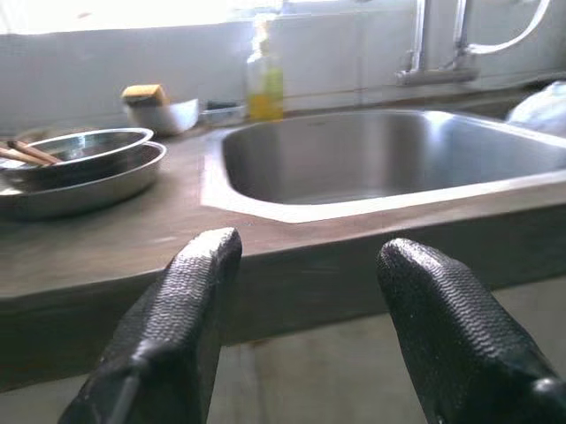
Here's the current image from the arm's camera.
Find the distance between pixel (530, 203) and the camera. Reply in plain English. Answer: The picture puts pixel (530, 203) at a depth of 28.0 cm.
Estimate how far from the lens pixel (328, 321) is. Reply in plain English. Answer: Along the camera's viewing axis, pixel (328, 321) is 28.5 cm out.
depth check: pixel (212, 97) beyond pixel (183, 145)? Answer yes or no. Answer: Yes.
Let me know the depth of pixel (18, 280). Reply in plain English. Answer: Seen from the camera, pixel (18, 280) lies at a depth of 24.2 cm.
